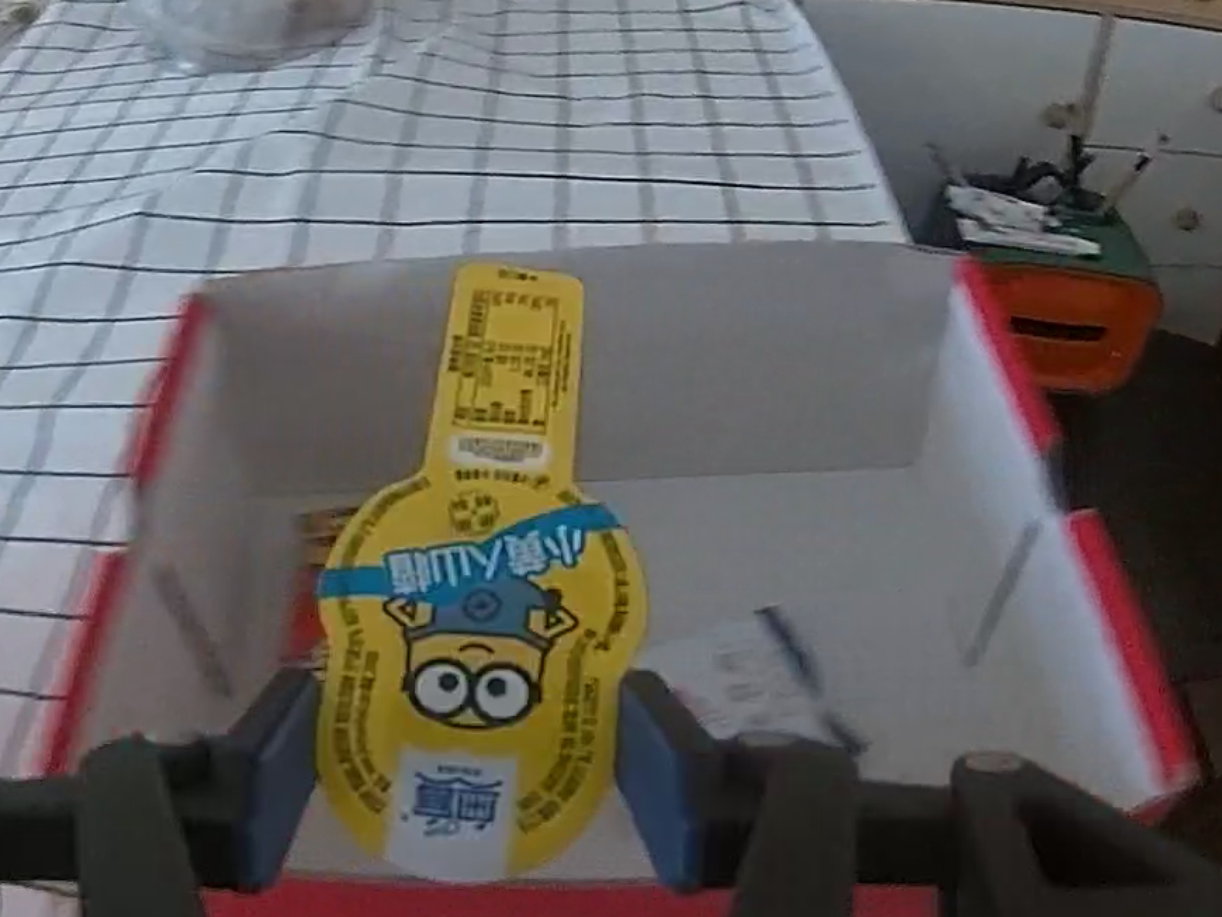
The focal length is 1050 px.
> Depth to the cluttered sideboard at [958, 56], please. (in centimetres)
77.6 cm, roughly.
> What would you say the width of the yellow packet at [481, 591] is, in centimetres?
Maybe 4.8 cm.
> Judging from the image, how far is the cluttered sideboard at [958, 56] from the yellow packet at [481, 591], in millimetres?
Roughly 821 mm.
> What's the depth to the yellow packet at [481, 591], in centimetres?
I'd say 15.7 cm.
